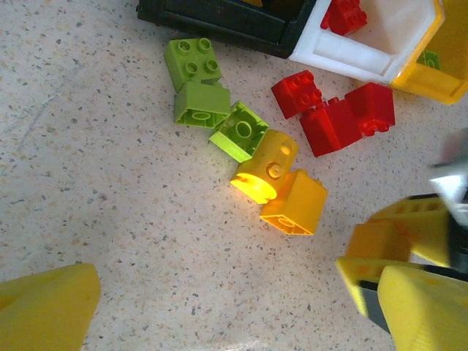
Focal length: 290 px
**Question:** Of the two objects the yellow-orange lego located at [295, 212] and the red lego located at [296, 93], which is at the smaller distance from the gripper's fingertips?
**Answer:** the yellow-orange lego

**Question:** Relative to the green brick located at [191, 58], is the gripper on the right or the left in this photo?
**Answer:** right

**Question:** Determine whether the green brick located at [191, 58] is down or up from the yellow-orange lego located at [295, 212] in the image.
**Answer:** up

